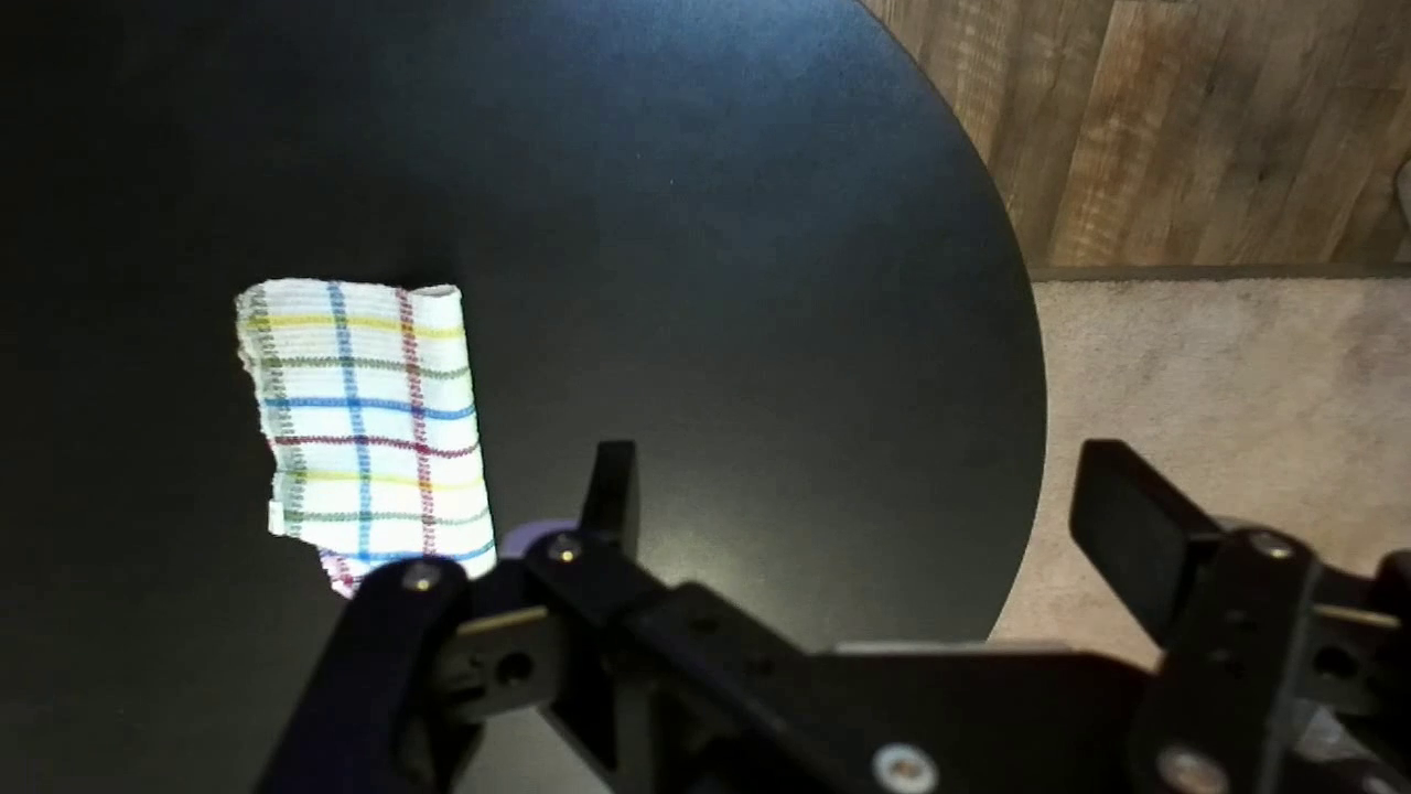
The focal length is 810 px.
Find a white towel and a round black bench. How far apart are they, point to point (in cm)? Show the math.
White towel: at (370, 425), depth: about 53.0 cm
Round black bench: at (772, 330), depth: about 56.5 cm
Offset across the image: about 27.3 cm
Depth offset = 56.5 - 53.0 = 3.5 cm
Straight-line distance = sqrt(offset across the image^2 + depth offset^2) = sqrt(27.3^2 + 3.5^2) = 27.5 cm
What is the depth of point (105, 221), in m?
0.458
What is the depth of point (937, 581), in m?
0.706
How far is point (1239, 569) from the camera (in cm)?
10.9
